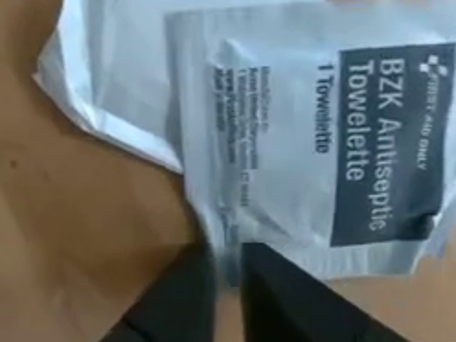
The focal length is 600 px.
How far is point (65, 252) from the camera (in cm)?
10.7
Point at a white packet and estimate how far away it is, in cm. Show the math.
Pixel: (342, 94)
Opposite edges: (345, 3), (358, 274)
Size in pixels = √((358 − 345)² + (274 − 3)²) = 271 px
Real size ≈ 4.9 cm
Depth = focal length × real size ÷ size in pixels = 600 × 4.9 ÷ 271 = 10.8 cm
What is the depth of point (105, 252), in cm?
10.8
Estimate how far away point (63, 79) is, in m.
0.095
